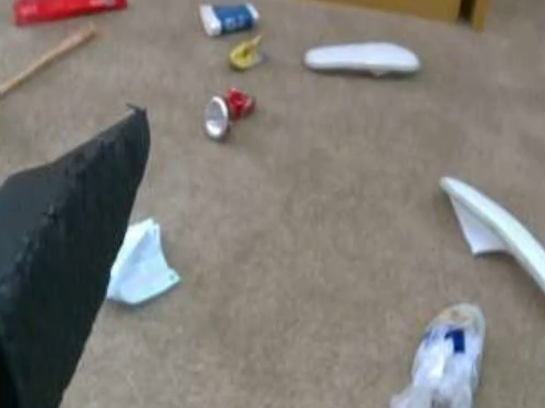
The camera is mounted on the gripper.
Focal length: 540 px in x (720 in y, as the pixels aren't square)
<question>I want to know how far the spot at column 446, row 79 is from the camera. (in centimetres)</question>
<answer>113.4</answer>
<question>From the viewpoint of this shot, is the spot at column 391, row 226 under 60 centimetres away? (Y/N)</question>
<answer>N</answer>
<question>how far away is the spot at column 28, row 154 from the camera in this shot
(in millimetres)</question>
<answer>852</answer>
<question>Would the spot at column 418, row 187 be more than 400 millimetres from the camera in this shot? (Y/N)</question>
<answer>Y</answer>
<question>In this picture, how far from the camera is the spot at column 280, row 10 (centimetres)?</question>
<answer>127.9</answer>
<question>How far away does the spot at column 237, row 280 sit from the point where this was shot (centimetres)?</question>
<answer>72.1</answer>
